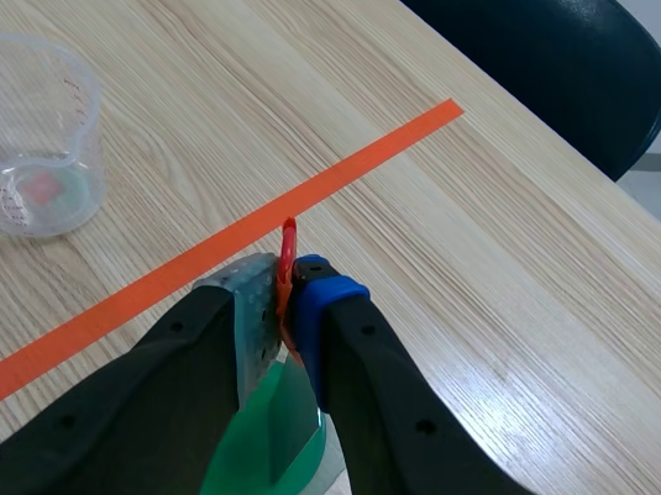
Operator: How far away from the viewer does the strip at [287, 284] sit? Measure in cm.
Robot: Estimated at 12.4cm.
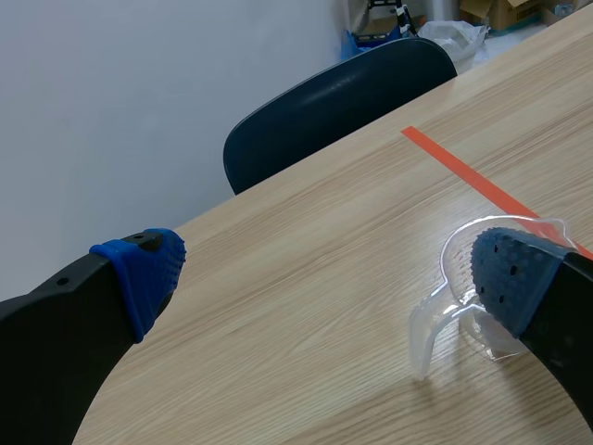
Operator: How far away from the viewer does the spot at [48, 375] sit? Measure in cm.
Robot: Estimated at 6.6cm.
